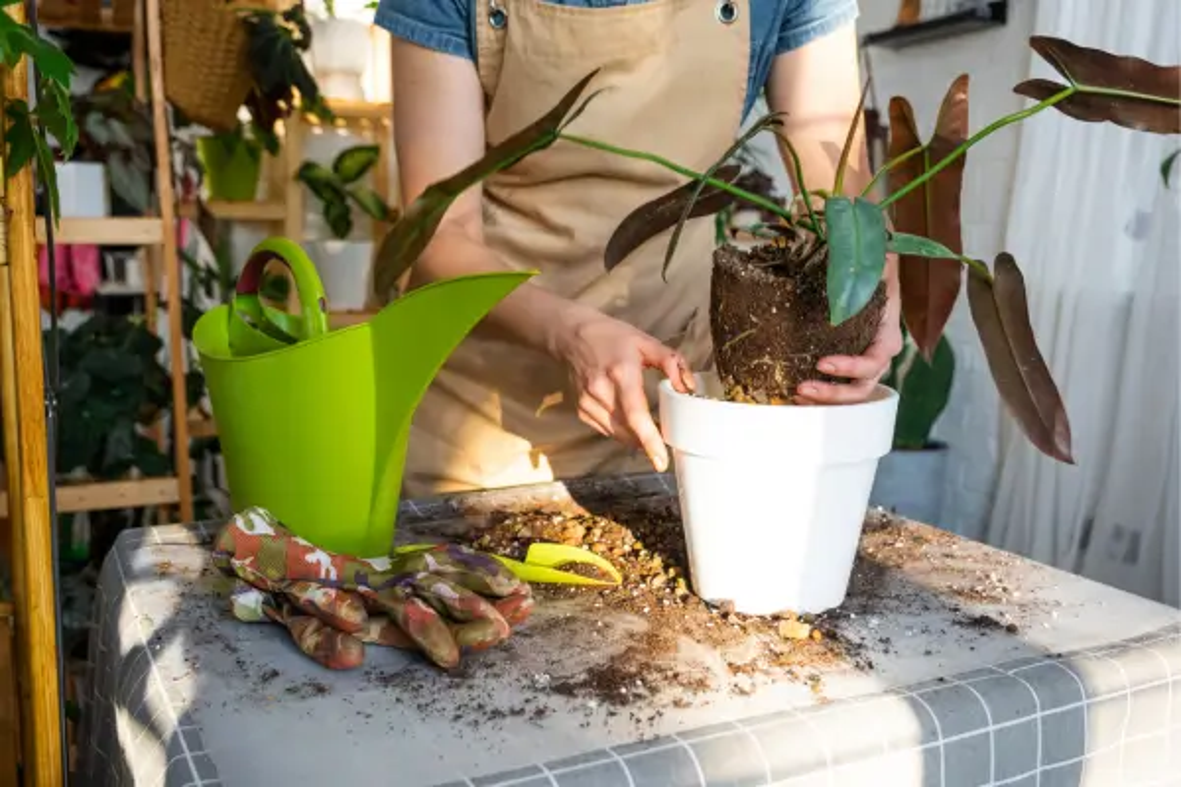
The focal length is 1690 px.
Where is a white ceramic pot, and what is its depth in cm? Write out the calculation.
Position in the image: (774, 494)
Edge pixels: (762, 406), (786, 610)
Span in pixels = √((786 - 762)² + (610 - 406)²) = 205 px
Physical span ≈ 14.3 cm
Distance from the camera = focal length · physical span / span in pixels = 1690 · 14.3 / 205 = 117.9 cm
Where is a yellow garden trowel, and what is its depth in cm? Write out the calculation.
Position in the image: (550, 563)
Edge pixels: (398, 547), (619, 573)
Span in pixels = √((619 - 398)² + (573 - 547)²) = 223 px
Physical span ≈ 16.7 cm
Distance from the camera = focal length · physical span / span in pixels = 1690 · 16.7 / 223 = 126.6 cm
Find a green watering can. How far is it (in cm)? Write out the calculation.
Position in the image: (327, 396)
Edge pixels: (264, 506), (437, 282)
Span in pixels = √((437 - 264)² + (506 - 282)²) = 283 px
Physical span ≈ 20.5 cm
Distance from the camera = focal length · physical span / span in pixels = 1690 · 20.5 / 283 = 122.4 cm
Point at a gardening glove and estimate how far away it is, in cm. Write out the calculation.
Position in the image: (367, 595)
Edge pixels: (213, 559), (524, 618)
Span in pixels = √((524 - 213)² + (618 - 559)²) = 317 px
Physical span ≈ 21.3 cm
Distance from the camera = focal length · physical span / span in pixels = 1690 · 21.3 / 317 = 113.6 cm
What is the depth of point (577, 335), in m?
1.350
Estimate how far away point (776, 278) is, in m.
1.167
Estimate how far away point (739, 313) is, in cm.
118.9
